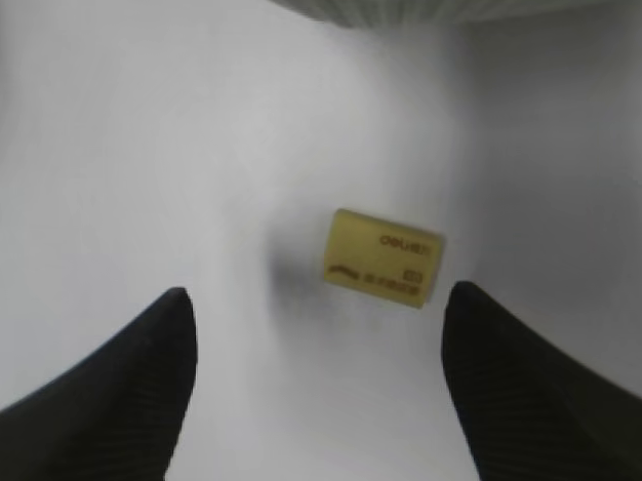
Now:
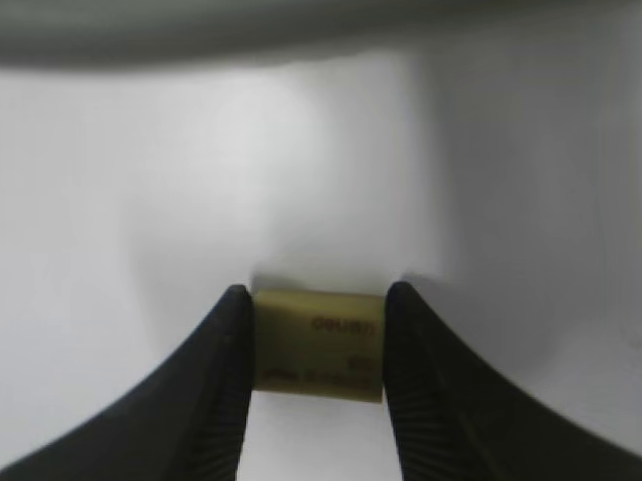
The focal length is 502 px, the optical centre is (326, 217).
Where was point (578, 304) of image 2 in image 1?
[552, 241]
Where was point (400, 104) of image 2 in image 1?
[423, 71]
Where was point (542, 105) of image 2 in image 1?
[533, 79]
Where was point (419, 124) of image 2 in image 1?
[437, 88]
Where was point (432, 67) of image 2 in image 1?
[450, 43]
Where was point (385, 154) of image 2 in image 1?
[408, 110]
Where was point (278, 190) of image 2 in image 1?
[321, 133]
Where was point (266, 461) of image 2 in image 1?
[289, 357]
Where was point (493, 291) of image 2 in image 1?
[485, 227]
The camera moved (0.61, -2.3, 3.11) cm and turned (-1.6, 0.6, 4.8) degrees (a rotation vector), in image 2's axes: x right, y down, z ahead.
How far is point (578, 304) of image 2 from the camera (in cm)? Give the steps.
In image 1: (552, 241)
Lens distortion: small
Without the rotation = (552, 241) rotated by (1.6, -0.6, -4.8) degrees = (546, 208)
Disparity in y = 208 - 304 = -96 px
Pixels from centre = 208 - 217 = -9 px
Depth = (focal length * move down - pixels from centre * move ahead) / disparity = (502 * (-2.3) - (-9) * 3.11) / (-96) = (-1154.6 - (-27.99)) / (-96) = -1126.61 / (-96) = 11.7 cm
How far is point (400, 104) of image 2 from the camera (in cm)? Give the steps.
In image 1: (423, 71)
Lens distortion: small
Without the rotation = (423, 71) rotated by (1.6, -0.6, -4.8) degrees = (405, 48)
Disparity in y = 48 - 104 = -56 px
Pixels from centre = 48 - 217 = -169 px
Depth = (focal length * move down - pixels from centre * move ahead) / disparity = (502 * (-2.3) - (-169) * 3.11) / (-56) = (-1154.6 - (-525.59)) / (-56) = -629.01 / (-56) = 11.2 cm
